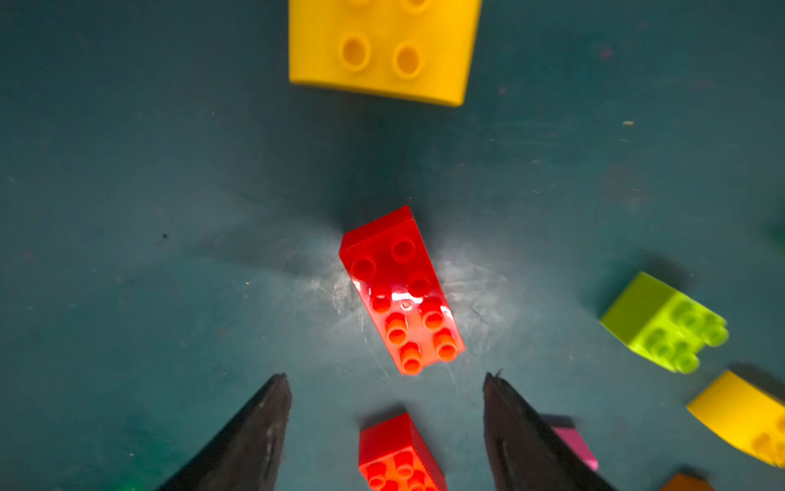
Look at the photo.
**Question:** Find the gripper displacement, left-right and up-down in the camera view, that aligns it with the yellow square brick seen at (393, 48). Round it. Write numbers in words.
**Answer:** Right: zero inches, up: four inches.

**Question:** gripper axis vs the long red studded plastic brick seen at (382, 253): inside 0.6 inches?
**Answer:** No.

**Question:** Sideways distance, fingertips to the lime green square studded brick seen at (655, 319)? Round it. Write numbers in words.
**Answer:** Right: five inches.

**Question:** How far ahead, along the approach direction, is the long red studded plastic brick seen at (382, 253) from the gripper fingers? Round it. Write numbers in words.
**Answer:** One inch.

